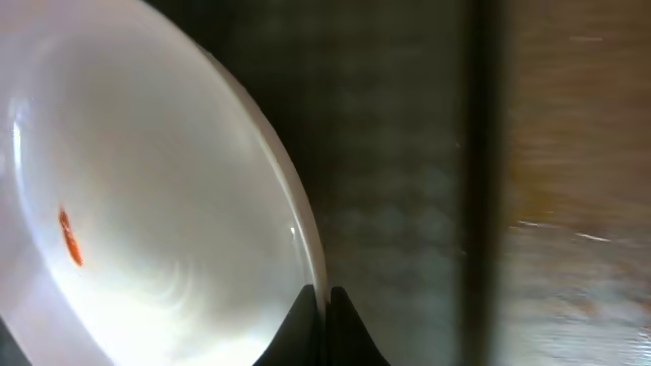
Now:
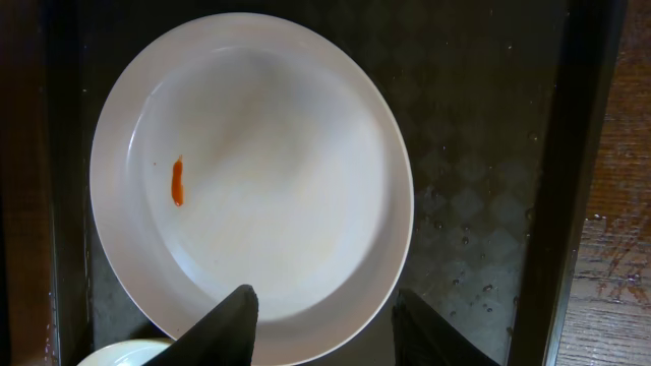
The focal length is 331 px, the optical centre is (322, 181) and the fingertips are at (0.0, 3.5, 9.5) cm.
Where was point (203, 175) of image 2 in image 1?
[90, 221]
